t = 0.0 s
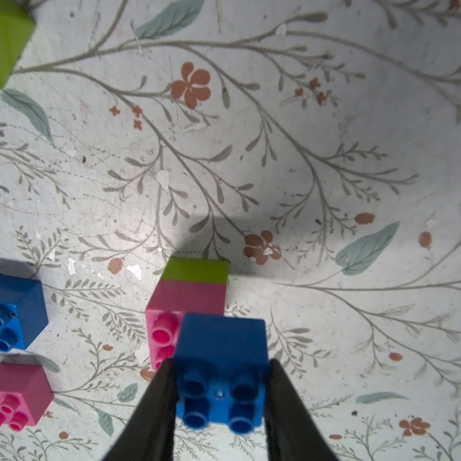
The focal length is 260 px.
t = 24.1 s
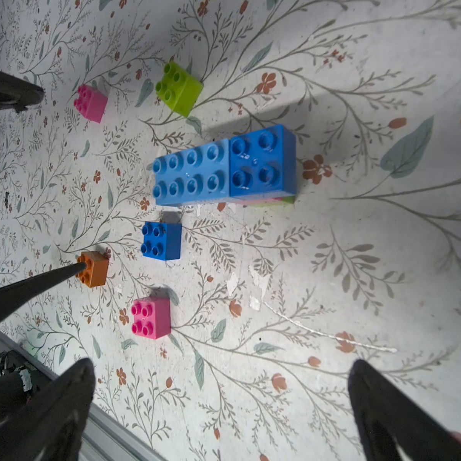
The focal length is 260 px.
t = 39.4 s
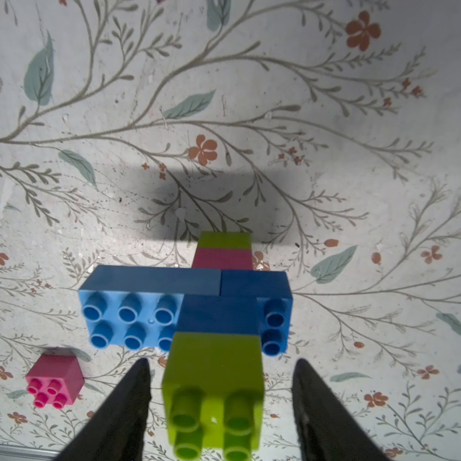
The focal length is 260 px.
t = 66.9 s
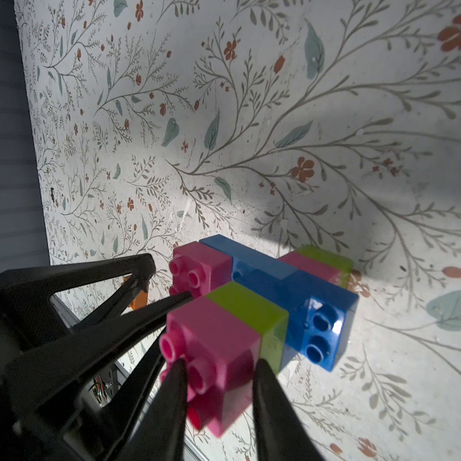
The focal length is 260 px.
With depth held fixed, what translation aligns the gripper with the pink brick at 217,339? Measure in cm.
Left 0.3 centimetres, up 1.6 centimetres
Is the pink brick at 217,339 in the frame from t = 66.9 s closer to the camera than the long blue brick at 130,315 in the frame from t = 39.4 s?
Yep
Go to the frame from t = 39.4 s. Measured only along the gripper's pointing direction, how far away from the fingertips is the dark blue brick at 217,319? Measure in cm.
1.1 centimetres
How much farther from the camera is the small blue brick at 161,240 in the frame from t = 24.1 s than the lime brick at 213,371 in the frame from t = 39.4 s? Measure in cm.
15.3 centimetres
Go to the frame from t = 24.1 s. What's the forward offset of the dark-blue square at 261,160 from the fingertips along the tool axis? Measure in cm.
7.3 centimetres
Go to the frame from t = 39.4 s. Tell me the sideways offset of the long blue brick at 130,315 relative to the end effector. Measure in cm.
Left 4.3 centimetres
